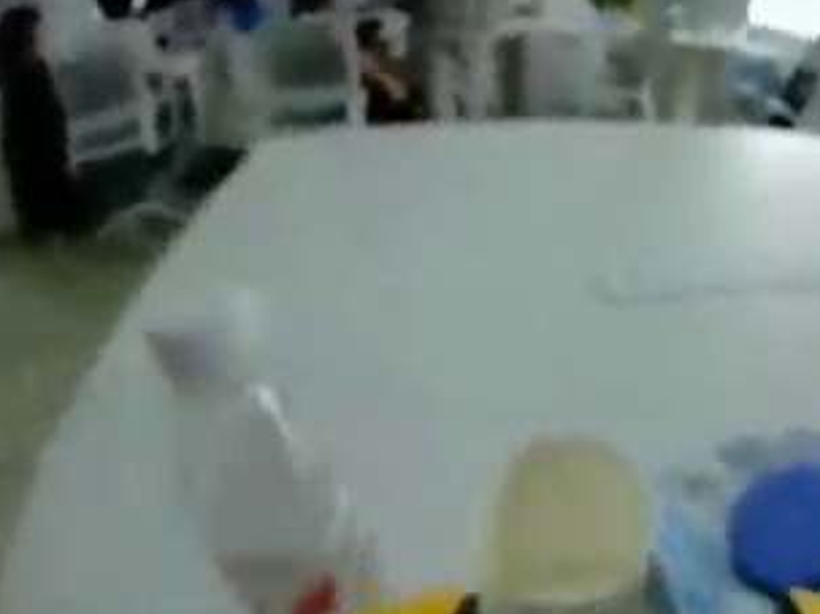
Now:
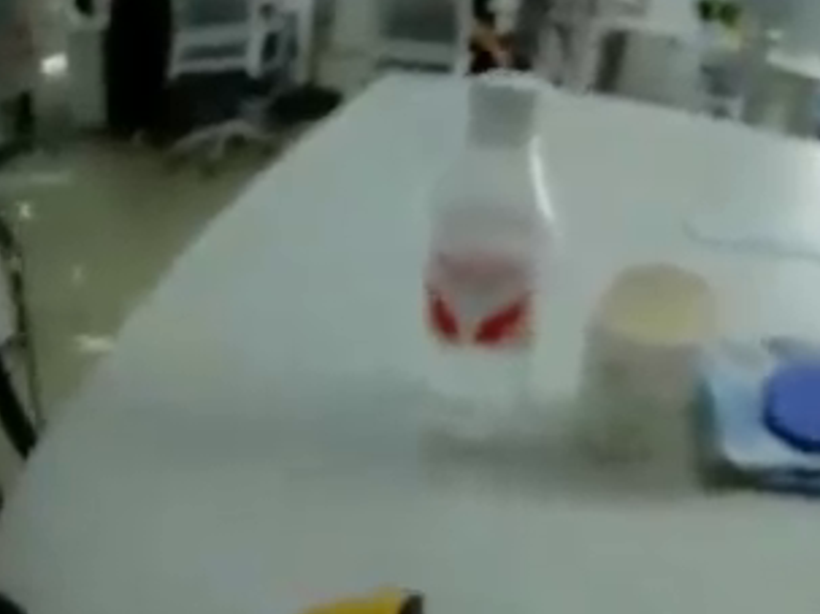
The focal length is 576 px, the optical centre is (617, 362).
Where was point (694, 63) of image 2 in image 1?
[596, 55]
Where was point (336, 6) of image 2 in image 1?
[230, 60]
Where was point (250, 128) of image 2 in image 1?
[161, 207]
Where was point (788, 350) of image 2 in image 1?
[748, 456]
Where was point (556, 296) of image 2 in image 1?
[460, 436]
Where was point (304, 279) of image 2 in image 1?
[178, 471]
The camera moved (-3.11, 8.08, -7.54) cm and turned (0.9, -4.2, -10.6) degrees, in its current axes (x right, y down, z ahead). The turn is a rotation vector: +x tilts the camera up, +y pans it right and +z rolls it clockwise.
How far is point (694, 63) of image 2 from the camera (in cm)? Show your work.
In image 1: (596, 55)
Lens distortion: too large to triangulate
Depth by eye ≈ 262.4 cm
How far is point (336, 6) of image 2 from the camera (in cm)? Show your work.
In image 1: (230, 60)
Lens distortion: too large to triangulate
Depth by eye ≈ 258.4 cm
